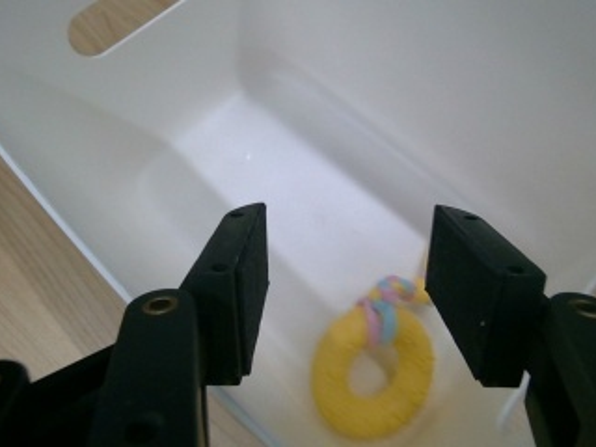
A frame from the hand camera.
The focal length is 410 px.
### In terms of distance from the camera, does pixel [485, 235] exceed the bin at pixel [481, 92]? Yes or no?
No.

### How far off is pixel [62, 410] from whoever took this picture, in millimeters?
62

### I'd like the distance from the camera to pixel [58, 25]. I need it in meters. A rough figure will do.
0.19

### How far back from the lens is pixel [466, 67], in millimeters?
199

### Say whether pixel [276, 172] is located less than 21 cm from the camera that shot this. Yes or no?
No.

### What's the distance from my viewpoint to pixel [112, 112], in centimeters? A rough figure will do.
24

